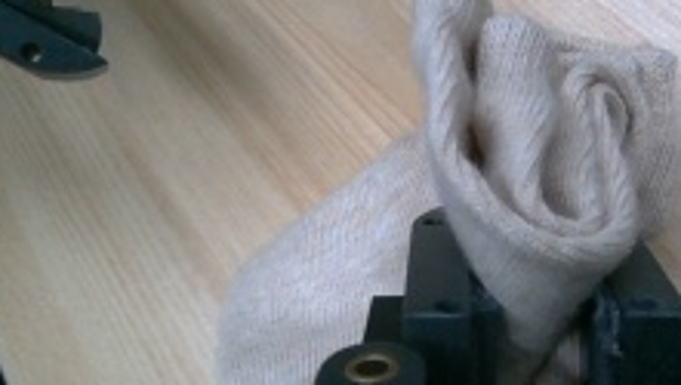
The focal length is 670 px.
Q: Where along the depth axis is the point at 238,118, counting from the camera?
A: Approximately 17.5 cm
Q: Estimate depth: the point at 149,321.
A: Approximately 16.4 cm
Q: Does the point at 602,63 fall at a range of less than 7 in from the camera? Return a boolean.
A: True
